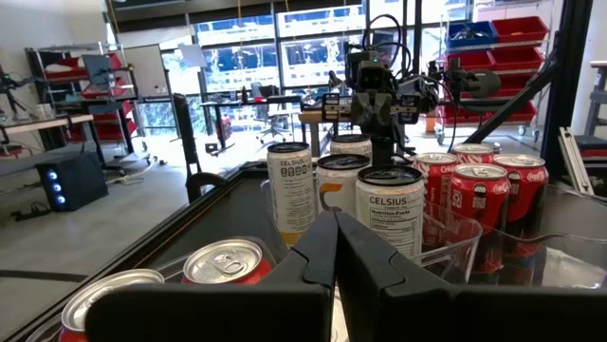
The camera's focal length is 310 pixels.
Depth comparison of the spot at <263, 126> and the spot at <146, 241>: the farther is the spot at <263, 126>.
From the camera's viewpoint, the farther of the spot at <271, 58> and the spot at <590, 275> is the spot at <271, 58>.
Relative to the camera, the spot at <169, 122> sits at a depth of 4.17 metres.
